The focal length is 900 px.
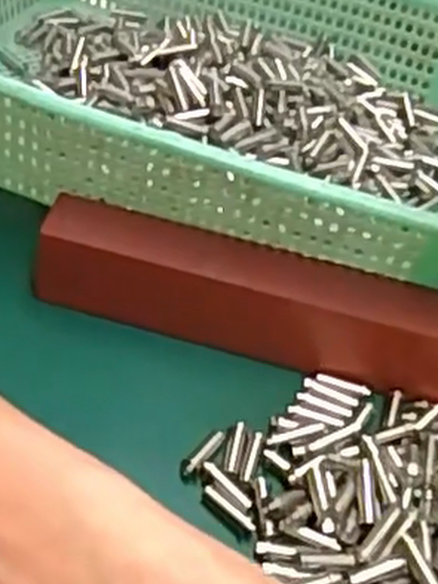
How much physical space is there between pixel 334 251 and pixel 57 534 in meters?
0.166

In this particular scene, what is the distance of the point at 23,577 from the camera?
0.237 meters

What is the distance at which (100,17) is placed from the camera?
507 mm

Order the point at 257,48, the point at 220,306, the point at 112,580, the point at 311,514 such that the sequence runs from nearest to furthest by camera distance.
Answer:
1. the point at 112,580
2. the point at 311,514
3. the point at 220,306
4. the point at 257,48

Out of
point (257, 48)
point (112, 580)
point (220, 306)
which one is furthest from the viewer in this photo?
point (257, 48)

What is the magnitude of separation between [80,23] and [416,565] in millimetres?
340

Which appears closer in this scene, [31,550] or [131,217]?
[31,550]

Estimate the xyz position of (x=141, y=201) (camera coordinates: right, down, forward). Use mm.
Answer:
(-31, -37, 365)

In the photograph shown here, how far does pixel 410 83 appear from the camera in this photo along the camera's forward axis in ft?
1.647

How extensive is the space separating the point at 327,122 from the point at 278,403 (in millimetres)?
144

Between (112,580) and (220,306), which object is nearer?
(112,580)

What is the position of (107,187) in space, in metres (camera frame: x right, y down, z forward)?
(-0.045, -0.042, 0.364)

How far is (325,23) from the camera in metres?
0.498

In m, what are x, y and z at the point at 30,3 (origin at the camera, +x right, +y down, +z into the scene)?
(-0.108, -0.164, 0.495)

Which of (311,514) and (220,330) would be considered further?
(220,330)

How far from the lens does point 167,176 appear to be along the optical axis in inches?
13.87

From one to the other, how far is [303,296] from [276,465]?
0.062 metres

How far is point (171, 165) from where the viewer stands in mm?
348

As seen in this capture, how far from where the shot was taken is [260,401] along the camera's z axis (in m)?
0.349

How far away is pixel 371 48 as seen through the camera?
500 mm

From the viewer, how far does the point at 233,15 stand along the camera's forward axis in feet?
1.667

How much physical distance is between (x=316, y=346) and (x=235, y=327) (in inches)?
1.27

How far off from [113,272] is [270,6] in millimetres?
225
